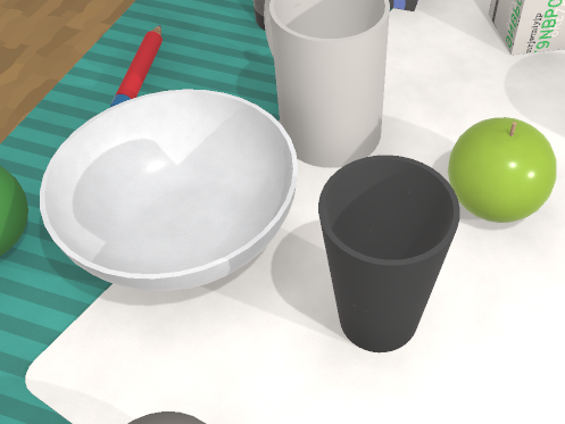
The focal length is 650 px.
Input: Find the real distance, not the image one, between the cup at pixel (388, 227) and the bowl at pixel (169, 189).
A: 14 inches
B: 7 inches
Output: B
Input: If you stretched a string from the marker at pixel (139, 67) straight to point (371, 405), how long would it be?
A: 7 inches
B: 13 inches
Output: B
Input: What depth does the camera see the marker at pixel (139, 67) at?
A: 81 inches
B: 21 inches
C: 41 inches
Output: B
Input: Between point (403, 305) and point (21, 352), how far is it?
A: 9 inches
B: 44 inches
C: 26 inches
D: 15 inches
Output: A
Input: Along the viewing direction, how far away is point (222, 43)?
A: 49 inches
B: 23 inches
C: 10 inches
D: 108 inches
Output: B
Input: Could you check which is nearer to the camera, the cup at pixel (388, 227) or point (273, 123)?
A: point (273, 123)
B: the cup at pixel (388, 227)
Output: B
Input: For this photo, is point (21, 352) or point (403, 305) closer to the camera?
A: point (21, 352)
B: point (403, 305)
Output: B
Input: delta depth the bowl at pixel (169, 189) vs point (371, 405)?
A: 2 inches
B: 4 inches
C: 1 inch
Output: B
